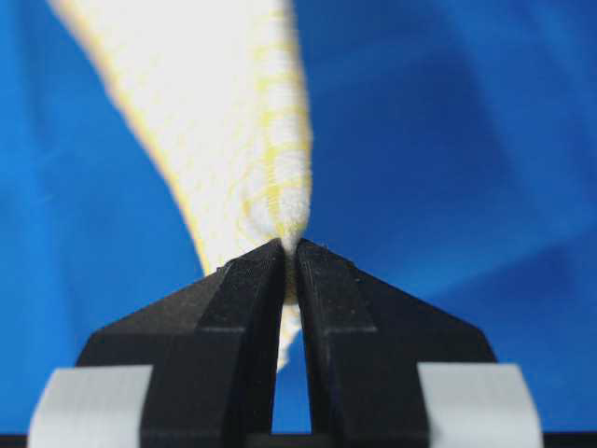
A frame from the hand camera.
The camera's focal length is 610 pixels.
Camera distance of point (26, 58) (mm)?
334mm

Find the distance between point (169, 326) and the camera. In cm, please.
8.7cm

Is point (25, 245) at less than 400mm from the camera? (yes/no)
yes

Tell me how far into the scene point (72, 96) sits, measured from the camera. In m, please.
0.325m

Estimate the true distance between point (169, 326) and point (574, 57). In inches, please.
11.3in

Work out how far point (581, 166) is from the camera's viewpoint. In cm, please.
29.0cm

